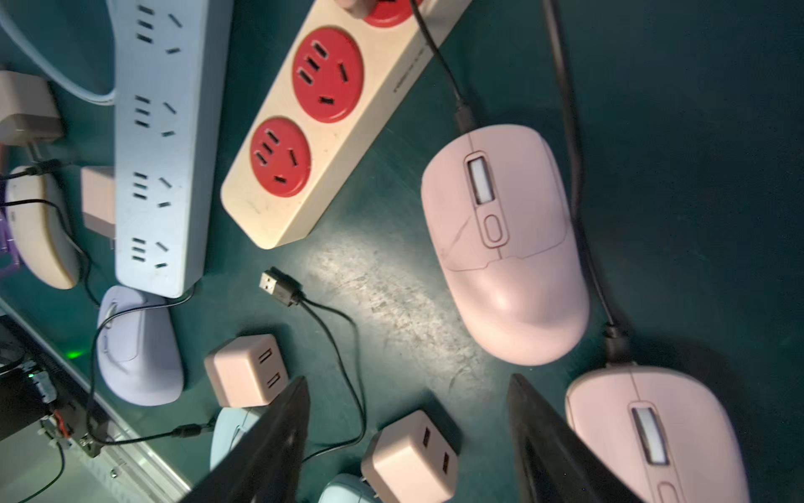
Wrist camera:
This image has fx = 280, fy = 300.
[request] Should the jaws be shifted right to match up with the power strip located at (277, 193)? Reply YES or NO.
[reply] NO
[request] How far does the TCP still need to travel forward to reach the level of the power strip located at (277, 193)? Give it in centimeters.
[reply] That'd be 7.8 centimeters.
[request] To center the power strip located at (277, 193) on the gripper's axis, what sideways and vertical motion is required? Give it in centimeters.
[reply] It's 7.0 centimeters to the left and 4.2 centimeters up.
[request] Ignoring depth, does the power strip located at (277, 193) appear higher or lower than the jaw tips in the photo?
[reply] The power strip located at (277, 193) is higher in the photo.
